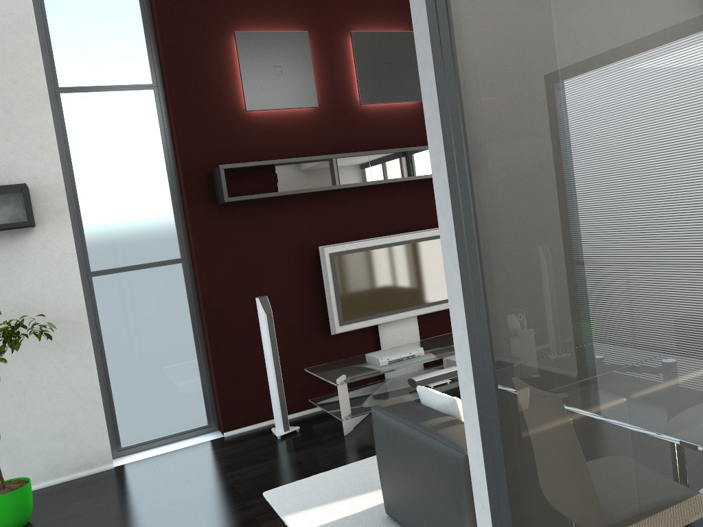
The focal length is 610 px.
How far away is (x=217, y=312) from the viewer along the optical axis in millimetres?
5222

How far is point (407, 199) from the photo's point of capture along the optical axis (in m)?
5.98

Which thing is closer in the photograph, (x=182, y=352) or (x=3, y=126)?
(x=3, y=126)

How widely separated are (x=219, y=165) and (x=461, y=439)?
3.11 meters

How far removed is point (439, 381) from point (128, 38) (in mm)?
3974

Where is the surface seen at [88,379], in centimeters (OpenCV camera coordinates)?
(-207, 92, 480)

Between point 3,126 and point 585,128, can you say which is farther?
point 3,126

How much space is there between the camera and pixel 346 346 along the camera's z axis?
18.8 feet

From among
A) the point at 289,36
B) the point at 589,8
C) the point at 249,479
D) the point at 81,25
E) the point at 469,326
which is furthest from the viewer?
the point at 289,36

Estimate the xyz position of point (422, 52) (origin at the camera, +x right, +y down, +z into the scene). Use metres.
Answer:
(0.13, -0.38, 1.10)

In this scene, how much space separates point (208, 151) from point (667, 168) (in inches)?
190

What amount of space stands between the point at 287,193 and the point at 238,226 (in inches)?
20.9

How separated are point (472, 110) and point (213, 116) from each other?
4.52m

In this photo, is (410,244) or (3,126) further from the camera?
(410,244)

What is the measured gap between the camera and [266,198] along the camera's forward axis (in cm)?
530

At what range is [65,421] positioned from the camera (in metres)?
4.74

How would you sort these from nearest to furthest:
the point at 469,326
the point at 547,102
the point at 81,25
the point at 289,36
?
the point at 547,102 → the point at 469,326 → the point at 81,25 → the point at 289,36

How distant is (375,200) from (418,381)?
1.76m

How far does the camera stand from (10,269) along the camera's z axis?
4.57 m

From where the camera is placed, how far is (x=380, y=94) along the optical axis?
5.79 metres

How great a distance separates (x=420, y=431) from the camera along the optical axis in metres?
2.94

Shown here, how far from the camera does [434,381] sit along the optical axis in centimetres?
536

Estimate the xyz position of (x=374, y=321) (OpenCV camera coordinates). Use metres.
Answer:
(0.21, 0.54, 5.63)
